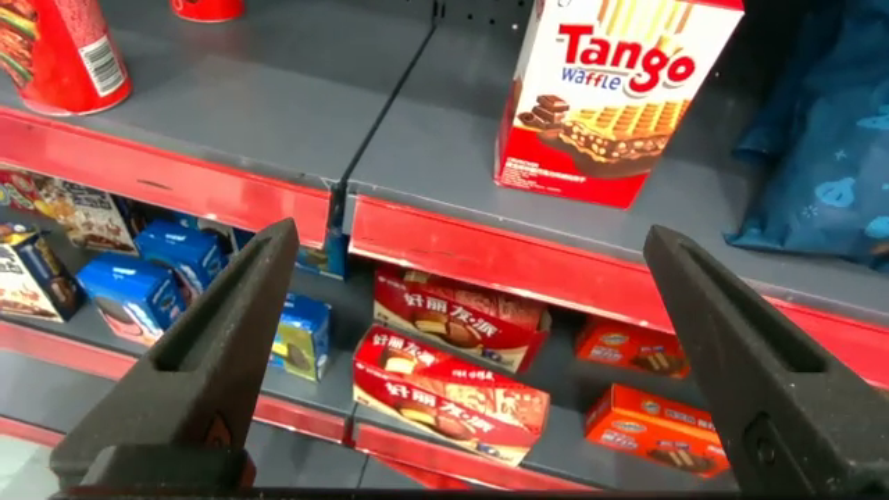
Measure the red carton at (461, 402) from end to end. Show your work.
Real size ≈ 23.6 cm
Endpoints: (355, 359), (540, 435)
Apparent size = √((540 - 355)² + (435 - 359)²) = 200 px
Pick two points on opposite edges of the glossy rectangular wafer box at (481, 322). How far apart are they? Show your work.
Real size ≈ 25.1 cm
Endpoints: (375, 287), (541, 342)
Apparent size = √((541 - 375)² + (342 - 287)²) = 175 px
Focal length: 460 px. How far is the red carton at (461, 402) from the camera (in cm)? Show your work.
Depth = focal length · real size / apparent size = 460 · 23.6 / 200 = 54.3 cm
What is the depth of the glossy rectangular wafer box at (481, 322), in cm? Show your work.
Depth = focal length · real size / apparent size = 460 · 25.1 / 175 = 66.0 cm
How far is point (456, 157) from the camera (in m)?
0.351
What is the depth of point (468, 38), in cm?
49.8
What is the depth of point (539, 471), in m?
0.601
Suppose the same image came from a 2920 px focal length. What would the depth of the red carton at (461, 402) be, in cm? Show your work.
Depth = focal length · real size / apparent size = 2920 · 23.6 / 200 = 344.6 cm
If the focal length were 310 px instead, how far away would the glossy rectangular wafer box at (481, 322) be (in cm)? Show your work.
Depth = focal length · real size / apparent size = 310 · 25.1 / 175 = 44.5 cm
